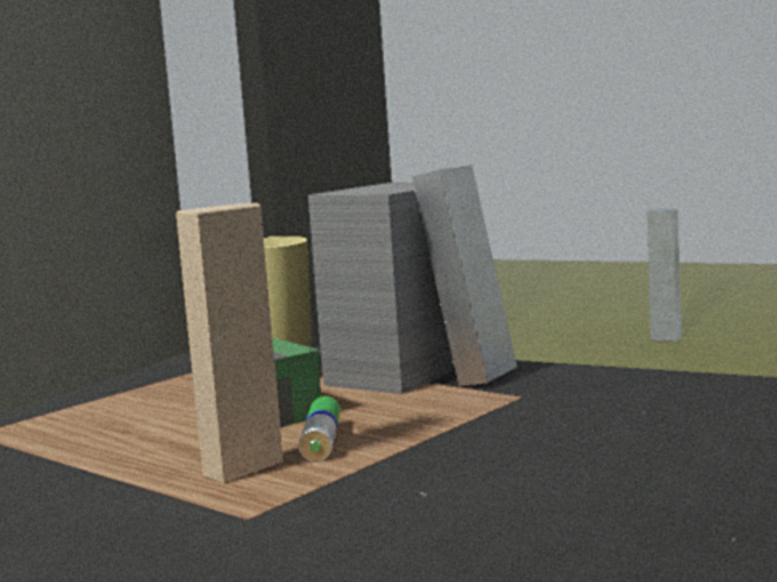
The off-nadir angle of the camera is 80 deg.
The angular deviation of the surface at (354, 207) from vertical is 0 deg.
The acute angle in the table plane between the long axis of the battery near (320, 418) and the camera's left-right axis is 88 deg.
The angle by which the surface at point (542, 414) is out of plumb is 90 deg.
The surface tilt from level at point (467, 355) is 90 deg.
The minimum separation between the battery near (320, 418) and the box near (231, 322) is 0.9 centimeters.
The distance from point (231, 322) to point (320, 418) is 8.3 centimeters.
